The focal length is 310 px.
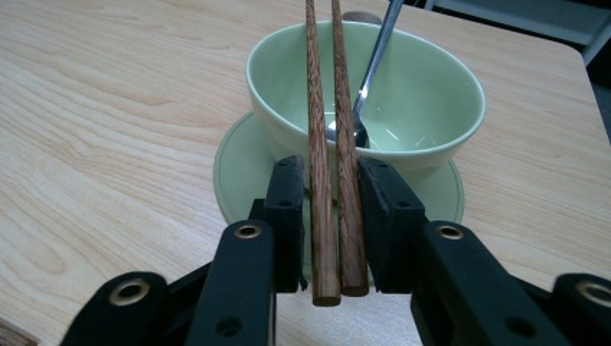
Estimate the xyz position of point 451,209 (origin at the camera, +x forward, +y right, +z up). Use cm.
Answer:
(19.0, 8.9, -2.2)

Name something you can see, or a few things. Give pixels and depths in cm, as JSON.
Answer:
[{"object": "green bowl", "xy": [433, 101], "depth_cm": 19.2}]

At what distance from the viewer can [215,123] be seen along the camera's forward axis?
23.3 cm

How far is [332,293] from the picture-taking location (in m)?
0.07

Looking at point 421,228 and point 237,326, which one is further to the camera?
point 421,228

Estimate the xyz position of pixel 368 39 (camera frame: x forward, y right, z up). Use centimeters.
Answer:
(20.5, 4.2, 8.7)

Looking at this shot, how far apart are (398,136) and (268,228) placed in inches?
6.47

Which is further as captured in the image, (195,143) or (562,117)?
(562,117)

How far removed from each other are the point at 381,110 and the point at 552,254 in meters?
0.13

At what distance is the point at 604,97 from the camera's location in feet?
5.07

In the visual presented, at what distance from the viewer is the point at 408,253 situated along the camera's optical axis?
7.4cm

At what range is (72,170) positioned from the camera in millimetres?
192

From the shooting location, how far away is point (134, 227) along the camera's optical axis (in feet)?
0.56

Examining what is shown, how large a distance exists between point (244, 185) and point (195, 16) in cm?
26.2

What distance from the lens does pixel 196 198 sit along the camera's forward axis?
18.5 cm

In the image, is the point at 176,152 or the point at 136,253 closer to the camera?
the point at 136,253

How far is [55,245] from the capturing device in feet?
0.52

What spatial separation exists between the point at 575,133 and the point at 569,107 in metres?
0.04
